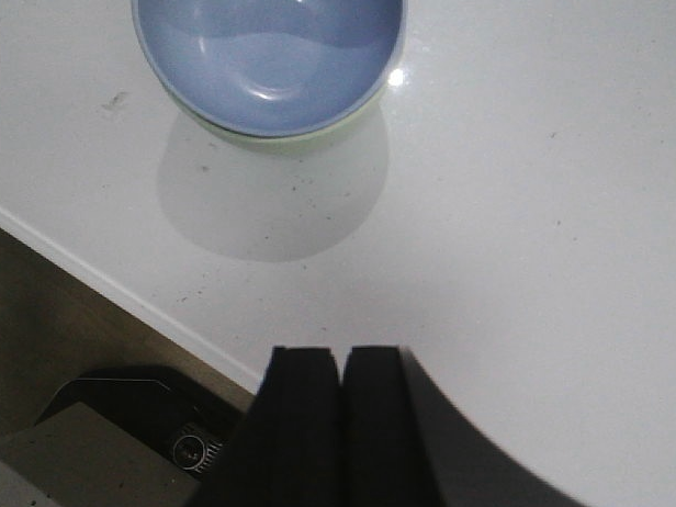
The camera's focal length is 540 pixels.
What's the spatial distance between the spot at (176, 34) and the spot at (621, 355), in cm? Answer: 29.7
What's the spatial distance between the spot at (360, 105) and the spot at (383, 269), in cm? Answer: 9.3
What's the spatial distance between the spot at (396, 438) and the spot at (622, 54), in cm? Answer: 34.3
